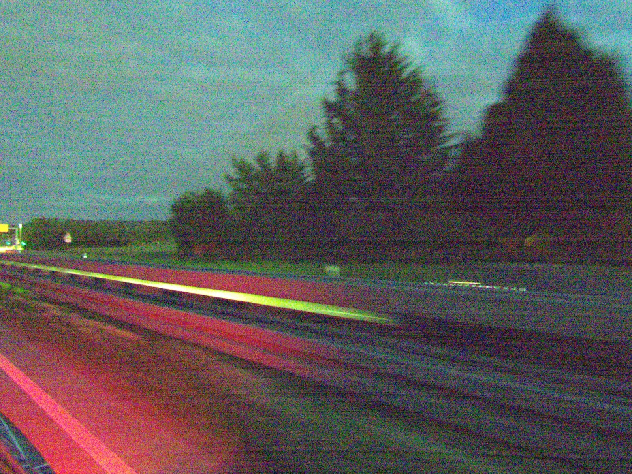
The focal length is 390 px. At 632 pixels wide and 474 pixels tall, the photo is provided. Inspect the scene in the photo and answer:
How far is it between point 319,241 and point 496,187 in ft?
40.7

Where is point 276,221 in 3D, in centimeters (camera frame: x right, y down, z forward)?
(-300, -115, 3008)

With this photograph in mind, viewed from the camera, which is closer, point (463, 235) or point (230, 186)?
point (463, 235)

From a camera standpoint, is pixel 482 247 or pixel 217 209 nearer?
pixel 482 247

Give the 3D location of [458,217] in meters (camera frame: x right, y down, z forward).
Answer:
(7.82, -1.04, 21.56)

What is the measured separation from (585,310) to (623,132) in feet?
52.7

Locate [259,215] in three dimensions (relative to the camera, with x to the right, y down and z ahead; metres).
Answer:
(-4.77, -1.75, 33.49)

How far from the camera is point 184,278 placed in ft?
76.3

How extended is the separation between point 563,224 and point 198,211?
95.4 feet

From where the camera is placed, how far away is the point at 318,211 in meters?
27.4

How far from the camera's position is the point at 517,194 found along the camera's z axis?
729 inches

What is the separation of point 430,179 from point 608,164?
32.5ft

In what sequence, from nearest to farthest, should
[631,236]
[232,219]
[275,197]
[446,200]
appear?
[631,236] → [446,200] → [275,197] → [232,219]

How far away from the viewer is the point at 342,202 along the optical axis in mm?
27746

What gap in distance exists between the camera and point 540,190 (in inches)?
684

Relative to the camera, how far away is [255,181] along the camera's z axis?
34397mm

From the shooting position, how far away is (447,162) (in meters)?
23.3

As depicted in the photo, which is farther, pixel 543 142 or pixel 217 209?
pixel 217 209

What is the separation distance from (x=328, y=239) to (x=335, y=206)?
91.3 inches

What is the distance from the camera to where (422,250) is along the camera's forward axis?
73.3 ft

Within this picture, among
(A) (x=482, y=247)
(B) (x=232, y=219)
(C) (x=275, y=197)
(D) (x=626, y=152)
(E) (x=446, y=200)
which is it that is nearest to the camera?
(D) (x=626, y=152)

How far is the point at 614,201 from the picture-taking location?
16224 mm

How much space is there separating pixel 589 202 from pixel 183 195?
112ft
